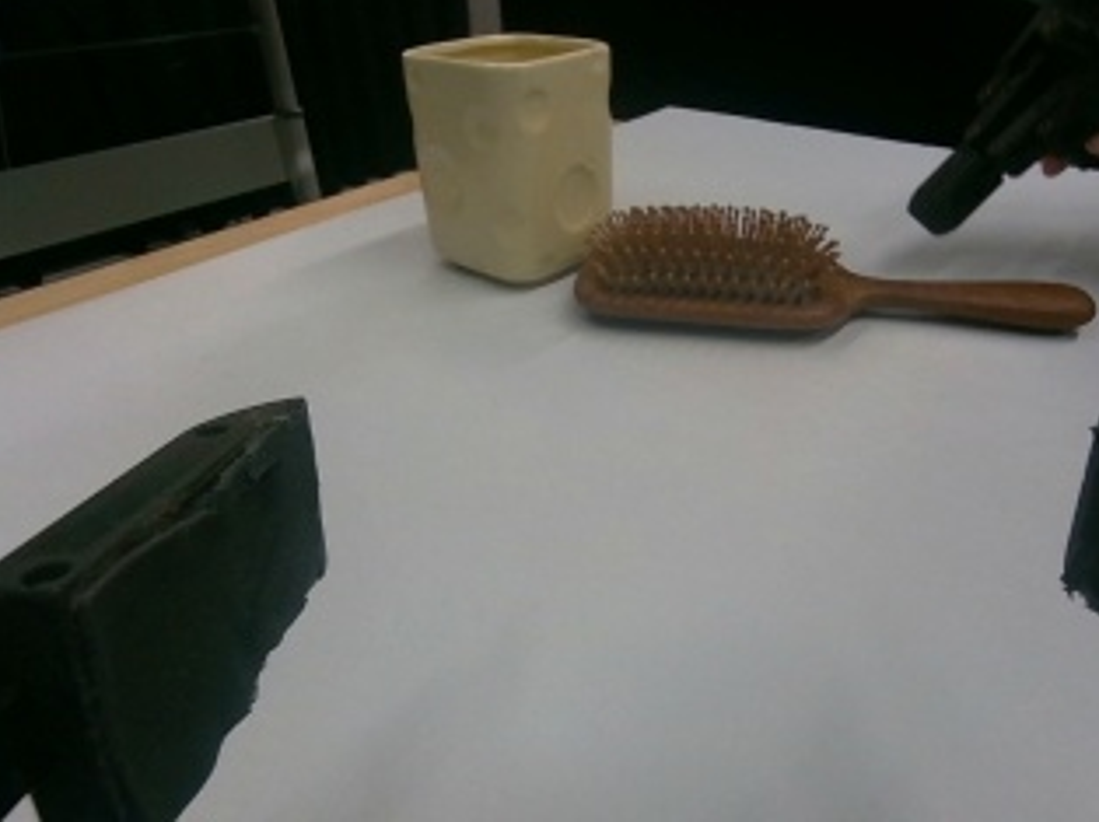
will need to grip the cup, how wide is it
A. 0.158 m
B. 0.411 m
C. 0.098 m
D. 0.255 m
C
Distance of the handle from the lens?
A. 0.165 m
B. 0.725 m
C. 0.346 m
C
